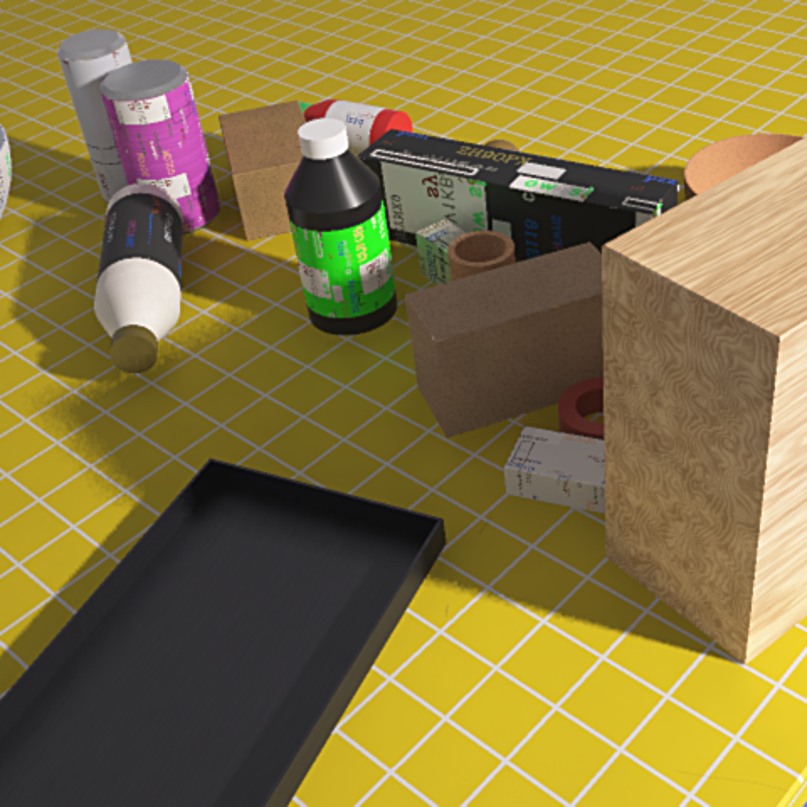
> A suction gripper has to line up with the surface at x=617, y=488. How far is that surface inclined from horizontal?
~90°
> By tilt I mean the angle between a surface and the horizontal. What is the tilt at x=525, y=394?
~90°
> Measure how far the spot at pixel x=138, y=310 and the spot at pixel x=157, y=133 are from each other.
~172 mm
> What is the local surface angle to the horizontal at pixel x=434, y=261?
~90°
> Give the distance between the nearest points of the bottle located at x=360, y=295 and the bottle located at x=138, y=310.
~85 mm
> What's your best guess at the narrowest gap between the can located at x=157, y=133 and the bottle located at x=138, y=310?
~10 mm
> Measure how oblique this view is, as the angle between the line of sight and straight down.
~51°
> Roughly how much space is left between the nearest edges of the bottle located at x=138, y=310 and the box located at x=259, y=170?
~44 mm
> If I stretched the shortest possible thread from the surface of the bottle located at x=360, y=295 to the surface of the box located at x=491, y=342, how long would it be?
~75 mm
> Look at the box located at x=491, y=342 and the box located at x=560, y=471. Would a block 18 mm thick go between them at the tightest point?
yes
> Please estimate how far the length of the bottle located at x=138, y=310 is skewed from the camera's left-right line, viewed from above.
~82°
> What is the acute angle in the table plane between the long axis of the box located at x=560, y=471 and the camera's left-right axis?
~23°
